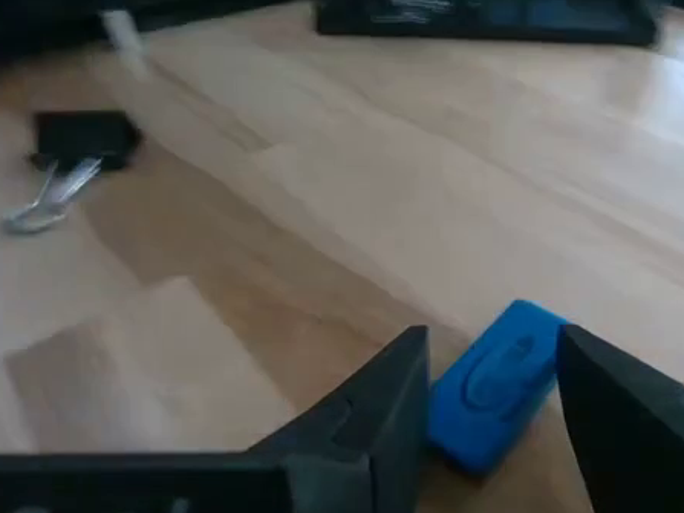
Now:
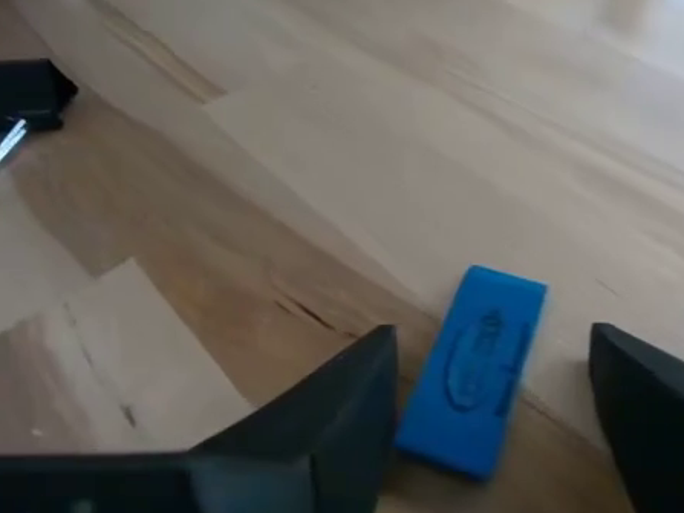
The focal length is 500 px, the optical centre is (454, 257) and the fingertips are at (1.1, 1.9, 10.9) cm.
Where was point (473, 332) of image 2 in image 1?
[503, 350]
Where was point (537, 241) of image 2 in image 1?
[561, 277]
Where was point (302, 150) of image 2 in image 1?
[340, 194]
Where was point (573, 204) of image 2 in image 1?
[592, 249]
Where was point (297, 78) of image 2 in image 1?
[337, 136]
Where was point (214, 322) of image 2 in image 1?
[258, 331]
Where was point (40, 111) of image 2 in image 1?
[110, 153]
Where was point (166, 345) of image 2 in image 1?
[210, 349]
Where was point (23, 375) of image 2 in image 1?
[80, 369]
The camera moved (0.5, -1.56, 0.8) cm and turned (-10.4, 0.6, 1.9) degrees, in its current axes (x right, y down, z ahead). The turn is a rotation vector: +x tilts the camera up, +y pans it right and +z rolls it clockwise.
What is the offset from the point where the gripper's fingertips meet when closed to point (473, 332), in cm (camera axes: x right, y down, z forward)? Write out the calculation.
Same point in image 1: (503, 350)
Lens distortion: small
Corrected for the turn = (503, 350) rotated by (10.4, -0.6, -1.9) degrees = (498, 257)
Shift in y = 257 − 332 = -75 px
Pixels from centre = 257 − 257 = 0 px
Depth = (focal length × move down − pixels from centre × move ahead) / shift = (500 × (-1.56) − 0 × 0.8) / (-75) = (-780 − 0) / (-75) = -780 / (-75) = 10.4 cm
Right of the camera = (x − centre x) × depth / focal length = (473 − 454) × 10.4 / 500 = 0.4 cm
Down from the camera = (y − centre y) × depth / focal length = (332 − 257) × 10.4 / 500 = 1.6 cm
From the fingertips = (right, down, depth) − fingertips = (0.4, 1.6, 10.4) − (1.1, 1.9, 10.9) = (-0.7, -0.3, -0.5) cm
Is that point where the fingertips would close? yes
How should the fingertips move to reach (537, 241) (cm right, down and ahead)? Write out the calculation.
Same point in image 1: (561, 277)
Lens distortion: small
Corrected for the turn = (561, 277) rotated by (10.4, -0.6, -1.9) degrees = (556, 182)
Shift in y = 182 − 241 = -59 px
Pixels from centre = 182 − 257 = -75 px
Depth = (focal length × move down − pixels from centre × move ahead) / shift = (500 × (-1.56) − (-75) × 0.8) / (-59) = (-780 − (-60)) / (-59) = -720 / (-59) = 12.2 cm
Right of the camera = (x − centre x) × depth / focal length = (537 − 454) × 12.2 / 500 = 2.0 cm
Down from the camera = (y − centre y) × depth / focal length = (241 − 257) × 12.2 / 500 = -0.4 cm
From the fingertips = (right, down, depth) − fingertips = (2.0, -0.4, 12.2) − (1.1, 1.9, 10.9) = (0.9, -2.3, 1.3) cm
Is that point where the fingertips would close? no
